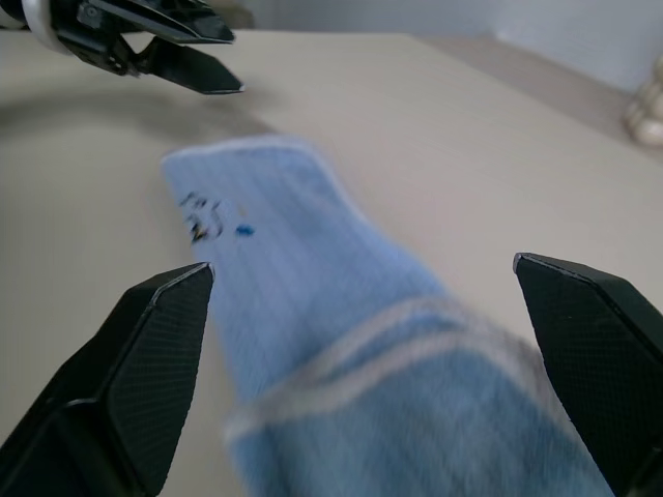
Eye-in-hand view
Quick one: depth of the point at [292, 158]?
About 28.1 centimeters.

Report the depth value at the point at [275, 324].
17.6 centimeters.

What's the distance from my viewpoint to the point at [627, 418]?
Its depth is about 6.4 centimeters.

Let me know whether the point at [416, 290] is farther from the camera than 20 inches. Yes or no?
No

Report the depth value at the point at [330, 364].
Roughly 15.9 centimeters.

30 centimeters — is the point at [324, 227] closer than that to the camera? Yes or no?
Yes

